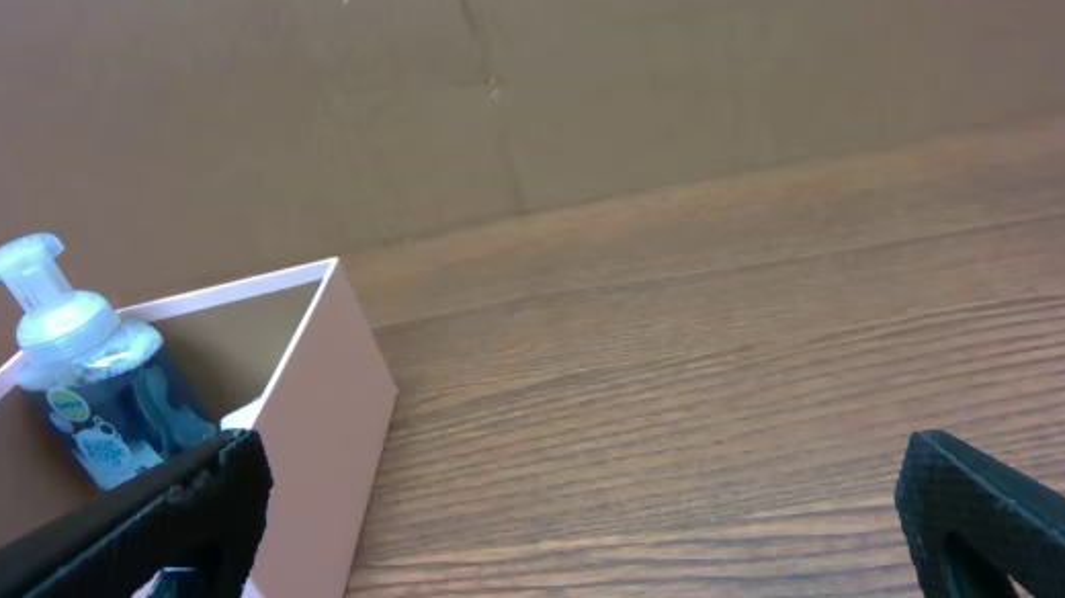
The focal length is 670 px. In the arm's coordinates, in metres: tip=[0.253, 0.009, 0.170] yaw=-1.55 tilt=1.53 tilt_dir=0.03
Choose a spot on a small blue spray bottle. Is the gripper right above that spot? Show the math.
Small blue spray bottle: pixel (99, 373)
Going straight down, the gripper lands: below the picture
Gap right in the picture ~ -0.284 m
Gap up in the picture ~ 0.206 m
Picture right, in the arm's axes = (cos(yaw), sin(yaw)) = (cos(-1.55), sin(-1.55)) = (0.021, -1.000)
Picture up, in the arm's axes = (-sin(yaw), cos(yaw)) = (1.000, 0.021)
Move = gap right * picture right + gap up * picture up = -0.284 * (0.021, -1.000) + 0.206 * (1.000, 0.021) = (0.200, 0.288) m
Target = tip + move = (0.253, 0.009) + (0.200, 0.288) = (0.453, 0.297) m
Distance to move = sqrt(0.200**2 + 0.288**2) = 0.351 m
Lined up (within 0.02 m)? 0.351 >= 0.02, so no
